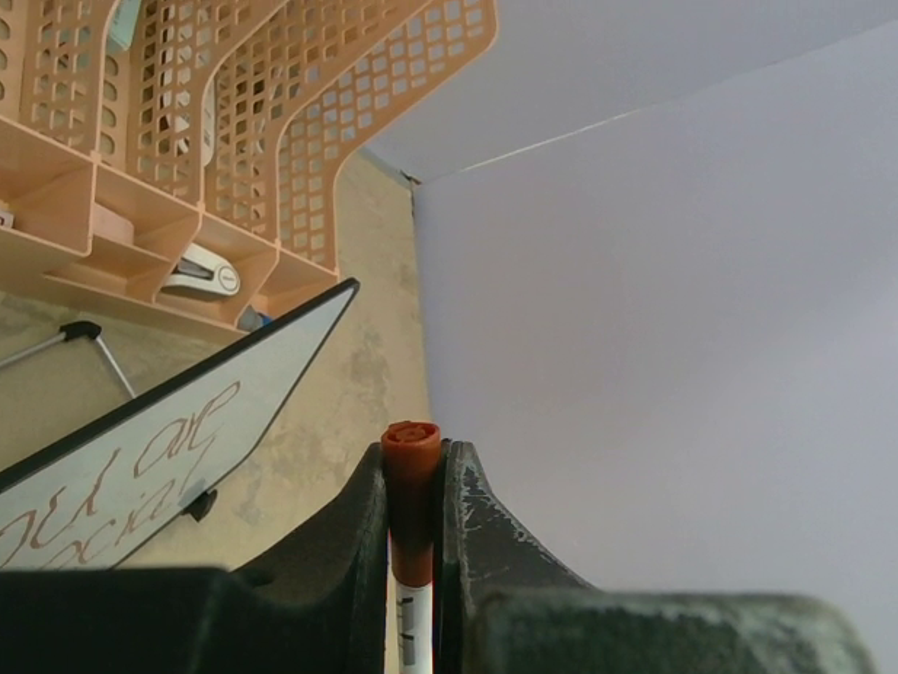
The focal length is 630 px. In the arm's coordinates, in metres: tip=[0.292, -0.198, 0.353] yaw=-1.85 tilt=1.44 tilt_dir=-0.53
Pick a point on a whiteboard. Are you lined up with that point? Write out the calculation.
Whiteboard: pixel (69, 511)
Spot straight below the gripper: (3, 517)
Gap right in the image ≈ 0.041 m
Gap up in the image ≈ 0.013 m
Image right, in the arm's axes = (cos(yaw), sin(yaw)) = (cos(-1.85), sin(-1.85)) = (-0.276, -0.961)
Image up, in the arm's axes = (-sin(yaw), cos(yaw)) = (0.961, -0.276)
Move = gap right · image right + gap up · image up = 0.041 · (-0.276, -0.961) + 0.013 · (0.961, -0.276) = (0.001, -0.043) m
New position = tip + move = (0.292, -0.198) + (0.001, -0.043) = (0.293, -0.241) m
Length of the move = √(0.001² + (-0.043)²) = 0.043 m
Lined up (within 0.02 m)? 0.043 ≥ 0.02, so no
